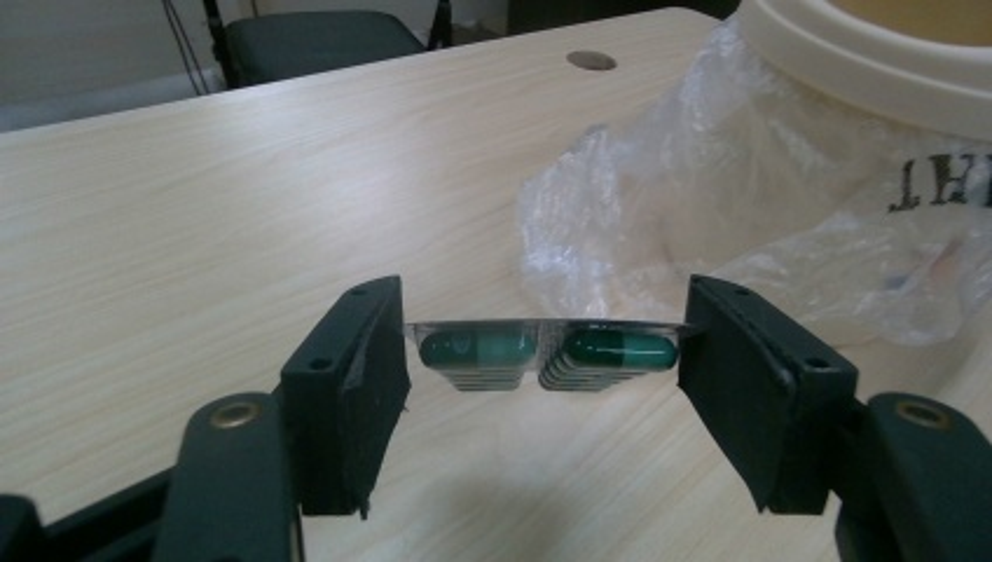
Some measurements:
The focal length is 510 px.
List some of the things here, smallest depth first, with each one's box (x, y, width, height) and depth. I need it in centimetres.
white plastic bucket: [739, 0, 253, 140]; 15.9 cm
clear plastic bag: [519, 19, 473, 325]; 18.9 cm
black chair: [204, 0, 248, 89]; 100.5 cm

